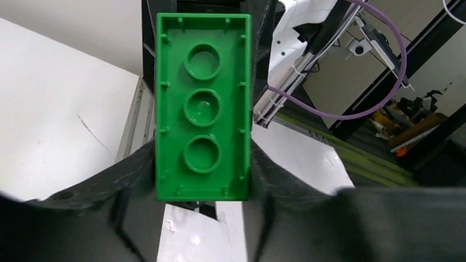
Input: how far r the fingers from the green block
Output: Roughly 0.048 metres.
